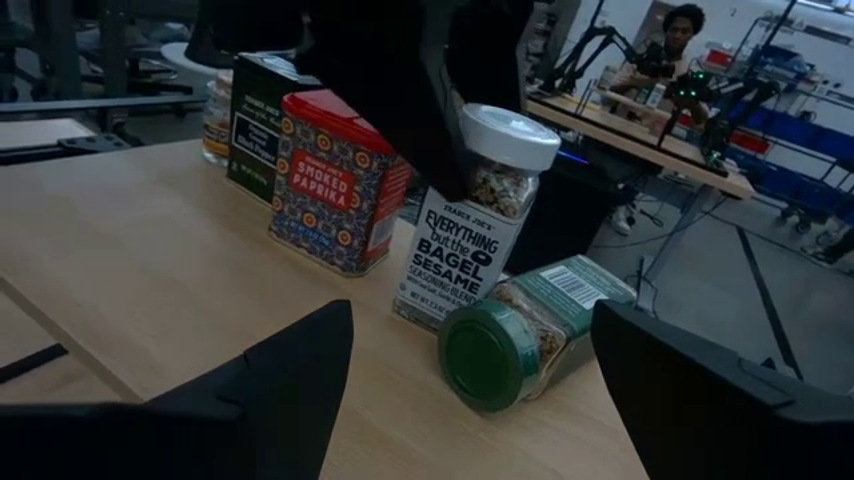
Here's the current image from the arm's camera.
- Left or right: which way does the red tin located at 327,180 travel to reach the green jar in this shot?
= right
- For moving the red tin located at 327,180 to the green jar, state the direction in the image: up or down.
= down
